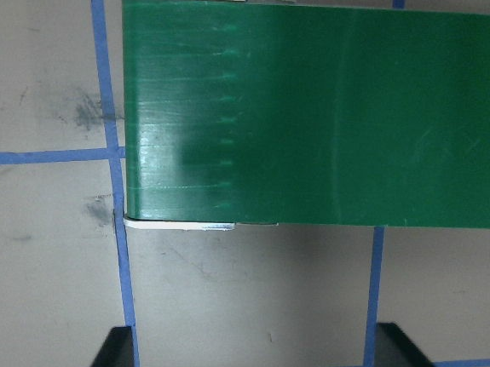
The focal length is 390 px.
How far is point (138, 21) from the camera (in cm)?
25.5
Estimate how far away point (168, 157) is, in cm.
27.9
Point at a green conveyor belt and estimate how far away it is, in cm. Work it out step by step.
Location: (273, 113)
Edges: (303, 222), (308, 6)
Apparent span = √((308 − 303)² + (222 − 6)²) = 216 px
Physical span ≈ 14.8 cm
Depth = focal length × physical span / apparent span = 390 × 14.8 / 216 = 26.7 cm
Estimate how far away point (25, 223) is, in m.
0.36
